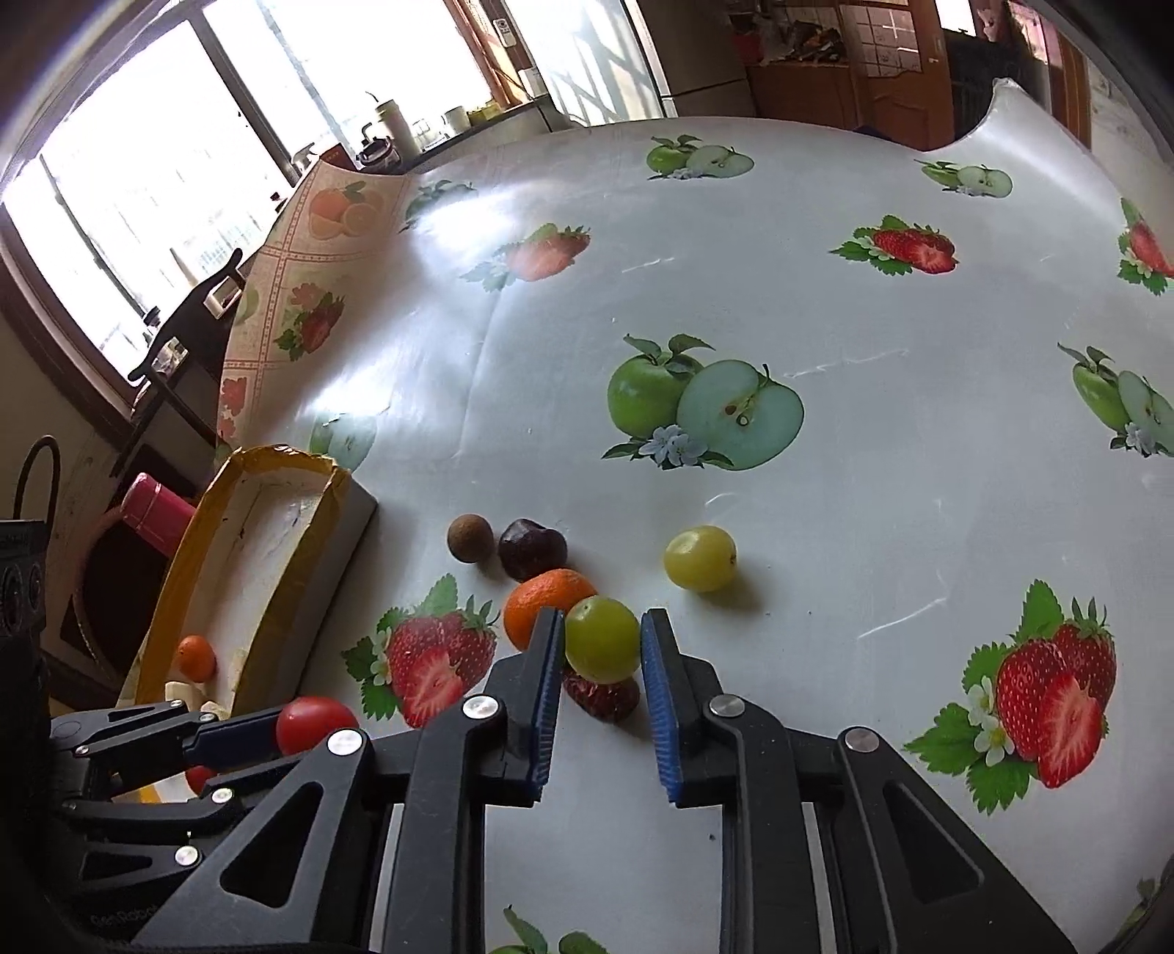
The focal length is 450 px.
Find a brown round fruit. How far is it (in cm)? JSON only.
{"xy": [470, 534], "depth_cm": 19.7}
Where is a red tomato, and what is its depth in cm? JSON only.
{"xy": [307, 720], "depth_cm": 11.1}
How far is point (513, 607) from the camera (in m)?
0.16
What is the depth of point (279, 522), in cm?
28.6
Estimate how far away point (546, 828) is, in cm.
13.2
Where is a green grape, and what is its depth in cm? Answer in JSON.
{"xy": [703, 555], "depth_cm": 15.4}
